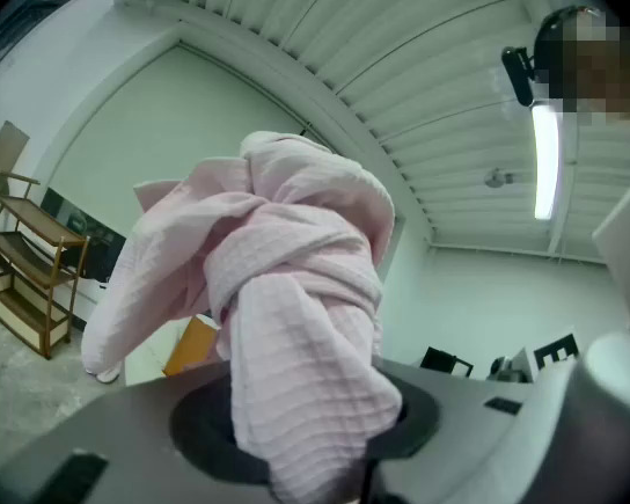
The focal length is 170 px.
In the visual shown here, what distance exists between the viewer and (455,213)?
2.105 meters

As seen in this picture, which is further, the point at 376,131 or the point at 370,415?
the point at 376,131

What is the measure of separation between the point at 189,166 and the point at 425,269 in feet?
10.979

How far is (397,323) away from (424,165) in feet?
6.957

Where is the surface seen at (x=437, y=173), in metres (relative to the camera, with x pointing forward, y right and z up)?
(1.752, 1.420, 0.943)

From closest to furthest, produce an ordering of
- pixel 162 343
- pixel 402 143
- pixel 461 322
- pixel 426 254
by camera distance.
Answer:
1. pixel 162 343
2. pixel 402 143
3. pixel 461 322
4. pixel 426 254

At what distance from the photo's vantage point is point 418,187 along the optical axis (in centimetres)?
209.7

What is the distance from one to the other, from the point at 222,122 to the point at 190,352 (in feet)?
5.572

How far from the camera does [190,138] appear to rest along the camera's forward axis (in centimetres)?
106.4

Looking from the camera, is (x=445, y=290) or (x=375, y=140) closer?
(x=375, y=140)

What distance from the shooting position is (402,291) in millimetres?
2313

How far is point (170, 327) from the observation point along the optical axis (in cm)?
77.3

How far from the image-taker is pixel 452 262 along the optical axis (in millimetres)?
2392

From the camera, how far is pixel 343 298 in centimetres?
8.5

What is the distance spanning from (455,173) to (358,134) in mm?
1158

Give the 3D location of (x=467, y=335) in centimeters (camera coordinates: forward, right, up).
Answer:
(177.7, 207.7, -107.4)

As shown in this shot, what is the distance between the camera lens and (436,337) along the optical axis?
80.86 inches

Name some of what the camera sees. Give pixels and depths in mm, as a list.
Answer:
- cloth (299,263): 83 mm
